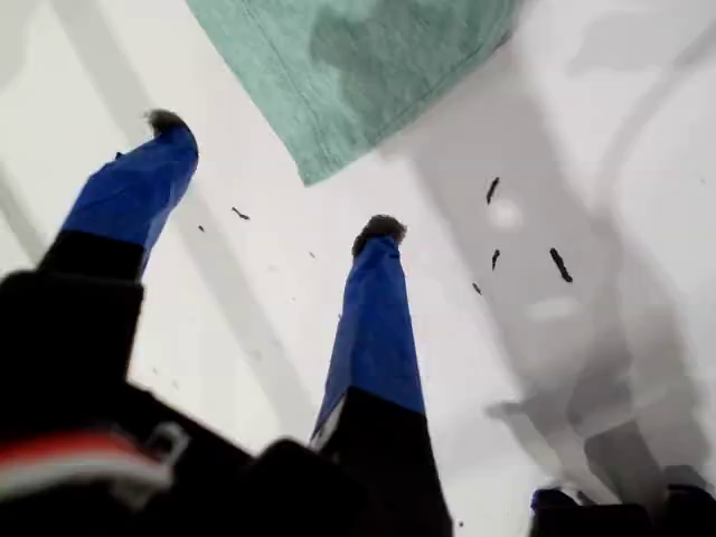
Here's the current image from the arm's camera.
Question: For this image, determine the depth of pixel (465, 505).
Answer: approximately 0.28 m

